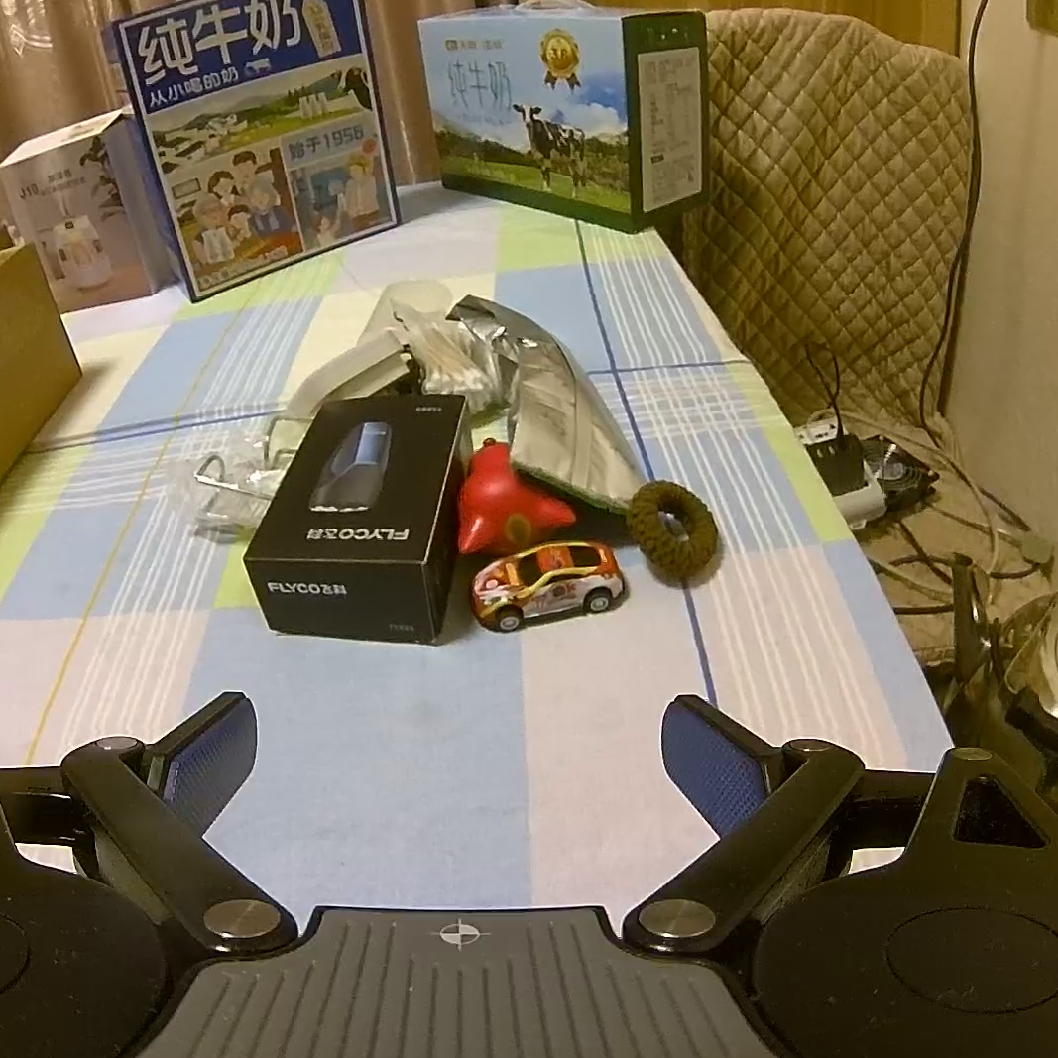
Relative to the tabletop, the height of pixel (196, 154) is fourteen centimetres.
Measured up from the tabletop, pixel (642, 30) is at nineteen centimetres.
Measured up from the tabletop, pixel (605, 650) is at zero centimetres.
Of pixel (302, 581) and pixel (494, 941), pixel (494, 941) is higher.
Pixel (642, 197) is four centimetres above the tabletop.
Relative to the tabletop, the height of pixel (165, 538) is zero centimetres.
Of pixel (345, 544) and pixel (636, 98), pixel (345, 544) is lower.
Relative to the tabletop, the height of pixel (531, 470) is five centimetres.
